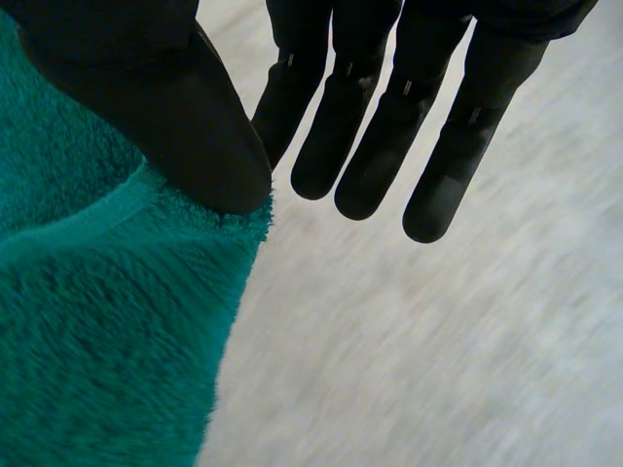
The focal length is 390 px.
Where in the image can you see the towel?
[107,341]

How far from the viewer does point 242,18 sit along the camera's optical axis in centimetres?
61.5

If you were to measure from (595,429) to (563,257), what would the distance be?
0.270 metres

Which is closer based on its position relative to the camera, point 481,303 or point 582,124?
point 481,303

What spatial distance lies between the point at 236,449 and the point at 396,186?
43.7 cm

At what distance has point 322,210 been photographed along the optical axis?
57.5cm

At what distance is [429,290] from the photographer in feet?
1.914

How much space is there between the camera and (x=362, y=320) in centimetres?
55.2

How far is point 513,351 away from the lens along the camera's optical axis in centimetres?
59.1

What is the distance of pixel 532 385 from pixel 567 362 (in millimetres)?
75

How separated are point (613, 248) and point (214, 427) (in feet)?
2.363

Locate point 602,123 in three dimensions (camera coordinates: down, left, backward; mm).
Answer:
(-206, -565, -730)

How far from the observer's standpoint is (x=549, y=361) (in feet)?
1.967

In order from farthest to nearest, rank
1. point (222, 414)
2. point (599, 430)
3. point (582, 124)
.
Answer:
1. point (582, 124)
2. point (599, 430)
3. point (222, 414)

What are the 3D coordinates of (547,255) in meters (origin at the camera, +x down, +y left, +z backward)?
(0.042, -0.403, -0.641)

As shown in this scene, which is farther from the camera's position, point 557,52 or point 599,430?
point 557,52

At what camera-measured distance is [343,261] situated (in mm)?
565

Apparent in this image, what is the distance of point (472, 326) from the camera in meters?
0.585
